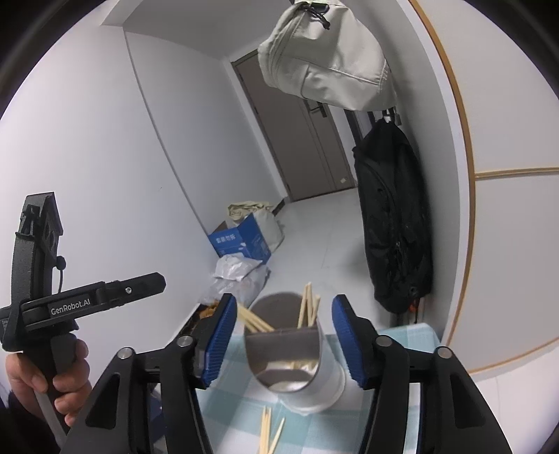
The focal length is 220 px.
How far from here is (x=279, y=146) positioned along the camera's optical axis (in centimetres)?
240.0

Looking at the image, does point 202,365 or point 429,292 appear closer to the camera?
point 202,365

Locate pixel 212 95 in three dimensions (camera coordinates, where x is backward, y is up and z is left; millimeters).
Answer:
(-1696, 1459, 733)

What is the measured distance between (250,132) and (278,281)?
1.796m

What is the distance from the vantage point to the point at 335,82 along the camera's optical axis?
0.267 meters

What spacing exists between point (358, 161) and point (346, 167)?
2086mm

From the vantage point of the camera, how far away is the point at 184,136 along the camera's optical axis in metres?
1.377

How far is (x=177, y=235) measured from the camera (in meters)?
1.251

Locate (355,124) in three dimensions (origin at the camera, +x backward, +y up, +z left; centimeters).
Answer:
(-76.8, 48.8, -28.9)

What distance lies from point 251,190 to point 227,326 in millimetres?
2115

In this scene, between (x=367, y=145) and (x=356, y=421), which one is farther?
(x=367, y=145)

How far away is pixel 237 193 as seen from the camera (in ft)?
6.255

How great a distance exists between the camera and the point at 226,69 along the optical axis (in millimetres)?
1911

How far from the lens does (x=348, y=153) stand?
7.202ft

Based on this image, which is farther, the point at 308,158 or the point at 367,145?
the point at 308,158

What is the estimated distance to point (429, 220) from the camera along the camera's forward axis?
38.8 cm

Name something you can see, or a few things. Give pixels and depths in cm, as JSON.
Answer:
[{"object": "holder", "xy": [290, 356], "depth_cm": 27.6}]

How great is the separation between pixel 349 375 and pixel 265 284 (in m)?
1.114
